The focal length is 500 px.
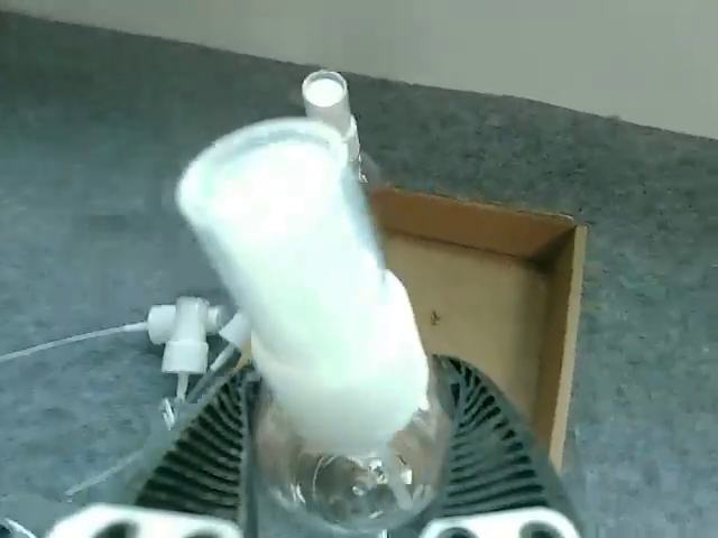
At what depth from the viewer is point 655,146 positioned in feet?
1.21

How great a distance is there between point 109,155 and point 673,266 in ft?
1.33

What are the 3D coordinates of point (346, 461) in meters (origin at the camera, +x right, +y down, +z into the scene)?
(-0.005, 0.035, 0.093)

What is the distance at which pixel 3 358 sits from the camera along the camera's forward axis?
0.982 feet

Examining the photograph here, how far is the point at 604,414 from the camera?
26.5 centimetres

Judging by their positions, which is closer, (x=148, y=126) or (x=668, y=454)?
(x=668, y=454)

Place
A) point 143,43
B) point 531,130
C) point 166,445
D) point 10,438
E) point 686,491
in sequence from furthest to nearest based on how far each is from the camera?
point 143,43, point 531,130, point 10,438, point 686,491, point 166,445

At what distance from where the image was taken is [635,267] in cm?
31.3

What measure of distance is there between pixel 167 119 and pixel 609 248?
0.35m

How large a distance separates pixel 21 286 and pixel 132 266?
0.233 ft

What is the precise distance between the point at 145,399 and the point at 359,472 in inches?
8.89

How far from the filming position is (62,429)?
27.3cm

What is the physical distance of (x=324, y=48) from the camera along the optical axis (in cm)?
42.6

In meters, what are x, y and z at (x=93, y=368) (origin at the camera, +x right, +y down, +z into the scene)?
(-0.161, 0.057, 0.292)

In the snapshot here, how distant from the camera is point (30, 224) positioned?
356 millimetres

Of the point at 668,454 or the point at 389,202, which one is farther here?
the point at 389,202

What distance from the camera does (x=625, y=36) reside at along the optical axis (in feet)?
1.09
